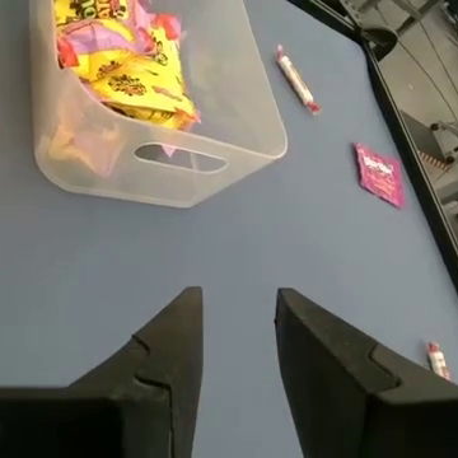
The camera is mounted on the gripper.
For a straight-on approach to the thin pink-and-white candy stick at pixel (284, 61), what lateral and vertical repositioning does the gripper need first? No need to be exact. Right: 8 centimeters; up: 7 centimeters
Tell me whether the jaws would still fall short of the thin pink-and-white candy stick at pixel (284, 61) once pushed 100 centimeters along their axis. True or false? False
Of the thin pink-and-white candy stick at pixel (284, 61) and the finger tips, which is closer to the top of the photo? The thin pink-and-white candy stick at pixel (284, 61)
